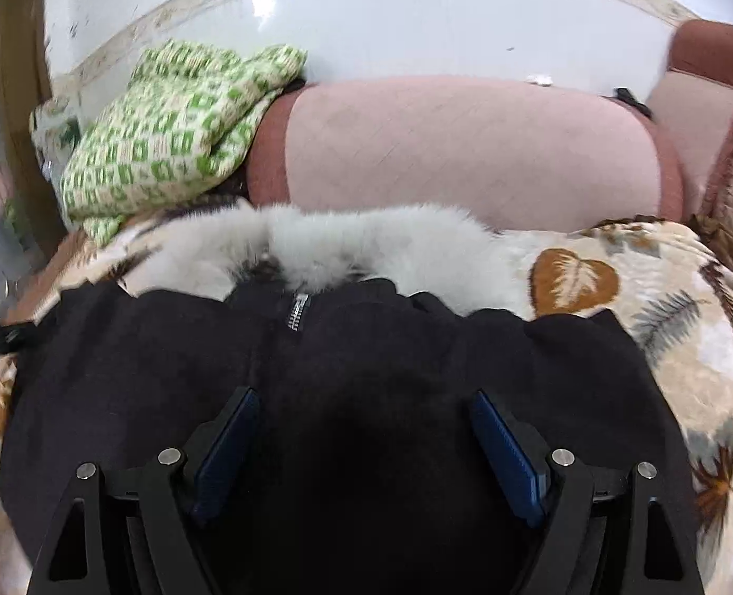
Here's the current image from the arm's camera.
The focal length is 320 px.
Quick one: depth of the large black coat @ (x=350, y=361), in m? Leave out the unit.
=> 0.125
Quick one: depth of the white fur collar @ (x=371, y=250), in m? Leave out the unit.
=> 0.252
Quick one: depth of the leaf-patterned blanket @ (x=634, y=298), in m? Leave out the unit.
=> 0.269
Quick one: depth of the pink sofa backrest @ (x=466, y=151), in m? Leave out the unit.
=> 0.402
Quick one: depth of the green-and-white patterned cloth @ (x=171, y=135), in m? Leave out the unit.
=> 0.355
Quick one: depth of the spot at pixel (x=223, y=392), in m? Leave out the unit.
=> 0.121
